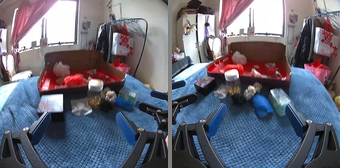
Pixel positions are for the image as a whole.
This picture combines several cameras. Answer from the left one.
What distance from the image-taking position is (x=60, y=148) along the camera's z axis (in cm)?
11.7

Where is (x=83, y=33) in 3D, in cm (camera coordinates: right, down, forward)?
(-2.0, -119.1, 158.6)

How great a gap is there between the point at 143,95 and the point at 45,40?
6.591 feet

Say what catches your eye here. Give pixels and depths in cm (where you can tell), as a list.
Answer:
- white puff (61, 68): 38.2 cm
- small dark box (51, 104): 18.6 cm
- clear jar (95, 94)
- white crumpled cloth (81, 108): 22.1 cm

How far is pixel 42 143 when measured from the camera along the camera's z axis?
12.0 centimetres

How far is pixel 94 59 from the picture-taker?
51.7cm

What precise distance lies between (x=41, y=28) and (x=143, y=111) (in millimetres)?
2200

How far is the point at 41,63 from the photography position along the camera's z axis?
164.9cm

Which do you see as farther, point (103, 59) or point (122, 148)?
point (103, 59)

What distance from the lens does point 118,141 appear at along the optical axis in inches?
5.19

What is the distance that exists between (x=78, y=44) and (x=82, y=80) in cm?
170.9

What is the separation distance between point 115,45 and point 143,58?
444mm

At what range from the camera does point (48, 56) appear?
1.370 feet

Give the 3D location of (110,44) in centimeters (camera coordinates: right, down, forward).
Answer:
(37.3, -57.5, 100.3)

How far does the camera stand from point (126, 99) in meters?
0.269

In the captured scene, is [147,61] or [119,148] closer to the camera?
[119,148]

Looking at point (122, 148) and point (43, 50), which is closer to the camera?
point (122, 148)

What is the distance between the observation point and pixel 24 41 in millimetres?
1343
